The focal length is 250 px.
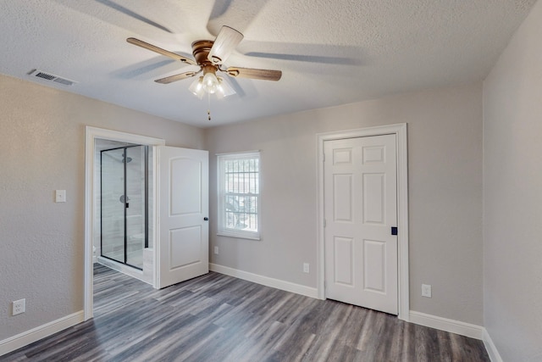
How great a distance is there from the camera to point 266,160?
3592 mm

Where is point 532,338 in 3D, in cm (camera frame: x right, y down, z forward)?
(145, 88, 138)

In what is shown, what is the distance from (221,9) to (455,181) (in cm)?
247

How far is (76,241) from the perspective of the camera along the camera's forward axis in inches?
103

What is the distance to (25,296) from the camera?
7.46 feet

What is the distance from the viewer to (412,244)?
8.52 ft

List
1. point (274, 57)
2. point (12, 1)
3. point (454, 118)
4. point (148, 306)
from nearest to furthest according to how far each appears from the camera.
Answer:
point (12, 1) → point (274, 57) → point (454, 118) → point (148, 306)

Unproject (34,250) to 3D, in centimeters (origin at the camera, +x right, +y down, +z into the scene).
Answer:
(-221, 65, 233)

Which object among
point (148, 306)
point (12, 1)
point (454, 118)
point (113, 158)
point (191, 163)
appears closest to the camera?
point (12, 1)

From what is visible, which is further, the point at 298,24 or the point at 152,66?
the point at 152,66

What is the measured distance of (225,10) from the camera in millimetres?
1378

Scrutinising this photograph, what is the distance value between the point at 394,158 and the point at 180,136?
298cm

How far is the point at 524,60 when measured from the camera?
1.47 m

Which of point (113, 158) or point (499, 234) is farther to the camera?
point (113, 158)

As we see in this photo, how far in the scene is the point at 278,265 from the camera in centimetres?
348

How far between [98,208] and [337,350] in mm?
4703

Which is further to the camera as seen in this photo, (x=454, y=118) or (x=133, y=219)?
(x=133, y=219)

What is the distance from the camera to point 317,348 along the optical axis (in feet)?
7.23

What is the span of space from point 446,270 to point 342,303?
3.92 feet

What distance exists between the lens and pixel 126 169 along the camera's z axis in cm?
441

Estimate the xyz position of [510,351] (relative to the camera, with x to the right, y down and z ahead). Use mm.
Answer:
(1623, 1155, 1690)

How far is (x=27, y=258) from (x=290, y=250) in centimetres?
274

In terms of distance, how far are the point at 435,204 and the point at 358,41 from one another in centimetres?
177
